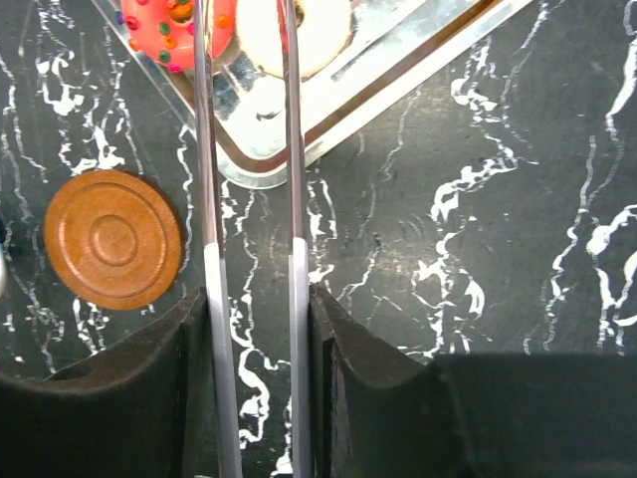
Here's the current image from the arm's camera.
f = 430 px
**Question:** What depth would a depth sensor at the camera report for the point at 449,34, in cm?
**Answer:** 28 cm

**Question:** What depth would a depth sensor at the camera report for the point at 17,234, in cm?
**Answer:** 33 cm

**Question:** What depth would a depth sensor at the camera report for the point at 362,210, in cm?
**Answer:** 31 cm

